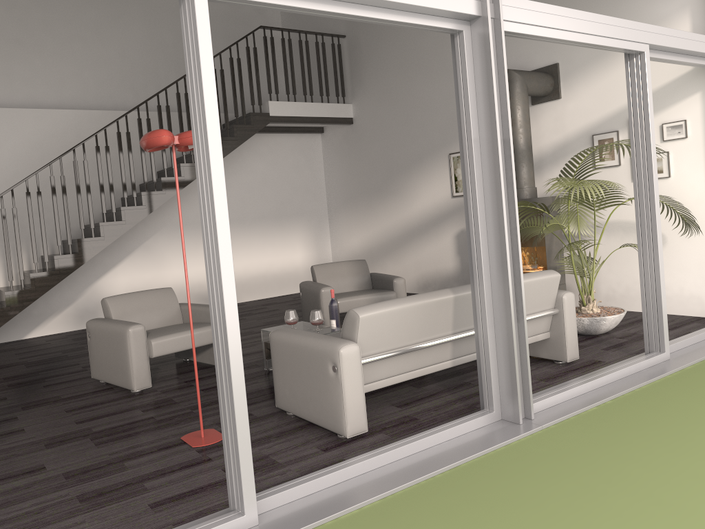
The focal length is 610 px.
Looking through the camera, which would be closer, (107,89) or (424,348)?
(424,348)

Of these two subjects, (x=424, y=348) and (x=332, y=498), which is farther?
(x=424, y=348)

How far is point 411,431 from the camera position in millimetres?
3401

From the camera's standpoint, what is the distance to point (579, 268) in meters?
5.40

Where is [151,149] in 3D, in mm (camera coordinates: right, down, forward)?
(-1173, -530, 3553)

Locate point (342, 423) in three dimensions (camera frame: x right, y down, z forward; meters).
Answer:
(-0.05, 0.99, 3.31)

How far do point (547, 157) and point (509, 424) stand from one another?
14.0 feet

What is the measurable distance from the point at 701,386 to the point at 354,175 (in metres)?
6.83

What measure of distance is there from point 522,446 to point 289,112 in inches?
275

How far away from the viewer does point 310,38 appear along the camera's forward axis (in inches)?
417

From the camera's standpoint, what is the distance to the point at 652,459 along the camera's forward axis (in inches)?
110

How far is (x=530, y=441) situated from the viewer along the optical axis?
3.12 m

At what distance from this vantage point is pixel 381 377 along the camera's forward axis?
359 centimetres

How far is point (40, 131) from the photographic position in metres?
8.11

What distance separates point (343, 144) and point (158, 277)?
363 centimetres

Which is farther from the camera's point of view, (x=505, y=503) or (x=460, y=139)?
(x=460, y=139)

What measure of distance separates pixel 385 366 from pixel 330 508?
1145mm

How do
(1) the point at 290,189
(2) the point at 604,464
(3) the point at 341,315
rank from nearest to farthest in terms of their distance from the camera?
(2) the point at 604,464 < (3) the point at 341,315 < (1) the point at 290,189

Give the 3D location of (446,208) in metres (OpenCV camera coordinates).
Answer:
(1.27, -0.44, 8.27)

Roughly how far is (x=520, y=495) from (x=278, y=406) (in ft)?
5.92

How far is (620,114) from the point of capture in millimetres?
6114

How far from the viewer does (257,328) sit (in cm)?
715

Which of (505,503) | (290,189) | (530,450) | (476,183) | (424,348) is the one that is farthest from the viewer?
(290,189)
